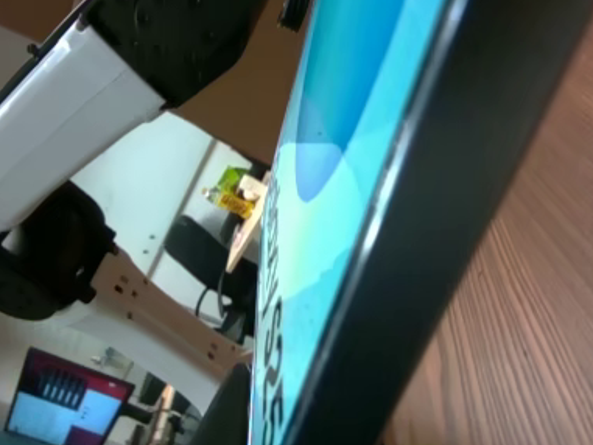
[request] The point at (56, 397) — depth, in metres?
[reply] 1.672 m
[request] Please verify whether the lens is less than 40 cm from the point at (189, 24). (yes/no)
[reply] yes
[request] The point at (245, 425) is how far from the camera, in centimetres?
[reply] 8.0 cm
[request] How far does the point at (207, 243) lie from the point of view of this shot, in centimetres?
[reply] 286.6 cm
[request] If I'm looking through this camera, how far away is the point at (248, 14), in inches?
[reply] 8.1 in
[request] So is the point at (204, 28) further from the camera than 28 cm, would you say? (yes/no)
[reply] no
